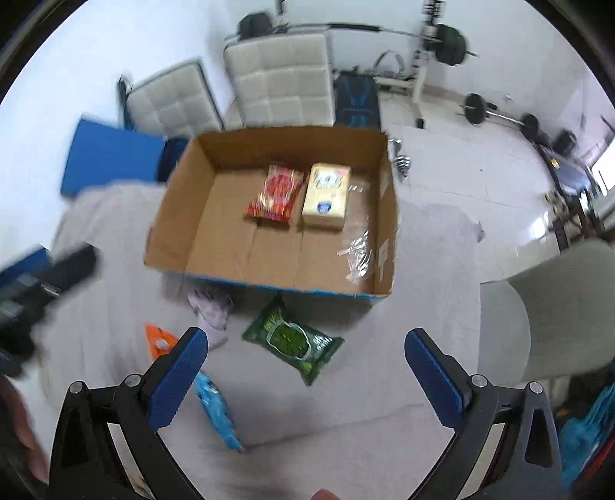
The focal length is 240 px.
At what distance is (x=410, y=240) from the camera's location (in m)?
0.351

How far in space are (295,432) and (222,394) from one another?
11.9 cm

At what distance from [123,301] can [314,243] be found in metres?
0.382

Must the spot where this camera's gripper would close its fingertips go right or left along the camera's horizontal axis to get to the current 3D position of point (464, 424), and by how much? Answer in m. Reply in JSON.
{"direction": "right", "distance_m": 0.046}

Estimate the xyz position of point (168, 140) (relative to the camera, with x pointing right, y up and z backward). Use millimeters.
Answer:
(-584, 503, -785)

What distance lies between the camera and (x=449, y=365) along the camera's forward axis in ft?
0.230

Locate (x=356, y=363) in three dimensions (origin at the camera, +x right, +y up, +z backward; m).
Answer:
(0.069, -0.143, -0.299)

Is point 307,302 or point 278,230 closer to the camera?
point 307,302

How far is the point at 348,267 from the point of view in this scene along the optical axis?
344 mm

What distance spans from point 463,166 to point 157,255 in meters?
1.669

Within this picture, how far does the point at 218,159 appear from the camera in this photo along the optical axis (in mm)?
409

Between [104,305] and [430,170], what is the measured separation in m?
1.582

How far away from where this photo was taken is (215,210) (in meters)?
0.398

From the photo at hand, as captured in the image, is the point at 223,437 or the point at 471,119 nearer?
the point at 223,437

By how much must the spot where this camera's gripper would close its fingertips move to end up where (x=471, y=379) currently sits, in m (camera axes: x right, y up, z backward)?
(0.058, -0.006, 0.069)

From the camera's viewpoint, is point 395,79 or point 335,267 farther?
point 395,79

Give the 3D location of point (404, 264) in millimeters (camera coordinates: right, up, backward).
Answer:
(148, -8, -338)

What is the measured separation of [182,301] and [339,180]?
31.3 centimetres

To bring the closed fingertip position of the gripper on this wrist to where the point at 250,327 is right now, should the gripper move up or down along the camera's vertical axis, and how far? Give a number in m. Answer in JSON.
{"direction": "down", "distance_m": 0.060}

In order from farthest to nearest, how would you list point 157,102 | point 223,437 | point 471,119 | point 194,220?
point 471,119, point 157,102, point 194,220, point 223,437

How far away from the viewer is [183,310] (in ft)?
1.121

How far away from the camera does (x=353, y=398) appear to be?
0.926 ft

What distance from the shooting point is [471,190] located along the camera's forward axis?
1.153m

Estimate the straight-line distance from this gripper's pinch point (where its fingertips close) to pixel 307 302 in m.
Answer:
0.205

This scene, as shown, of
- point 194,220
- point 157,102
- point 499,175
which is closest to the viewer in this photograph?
point 194,220

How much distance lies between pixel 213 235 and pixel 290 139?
0.675 feet

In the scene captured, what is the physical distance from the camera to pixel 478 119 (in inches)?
49.74
